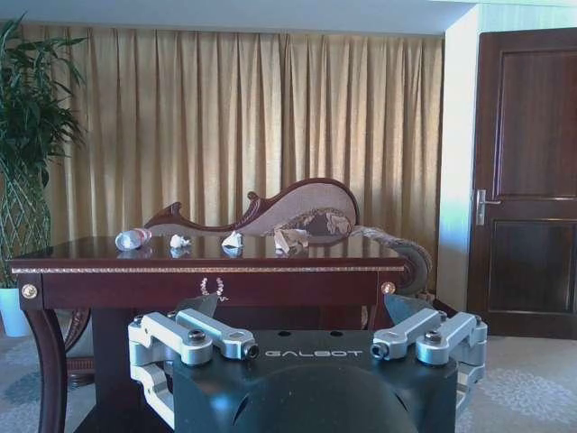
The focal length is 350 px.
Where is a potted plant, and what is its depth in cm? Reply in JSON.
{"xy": [27, 145], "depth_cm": 233.5}
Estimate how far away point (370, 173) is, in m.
3.28
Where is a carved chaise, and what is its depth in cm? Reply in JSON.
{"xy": [297, 210], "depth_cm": 260.3}
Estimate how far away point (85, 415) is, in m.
1.56
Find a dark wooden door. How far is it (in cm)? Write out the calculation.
Location: (527, 180)
Edges: (522, 32), (522, 336)
Apparent size = 336 - 32 = 304 px
Real size ≈ 198.9 cm
Depth = focal length · real size / apparent size = 350 · 198.9 / 304 = 229.0 cm
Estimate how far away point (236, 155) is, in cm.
315.9
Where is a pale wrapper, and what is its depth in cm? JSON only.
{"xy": [288, 240], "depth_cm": 122.6}
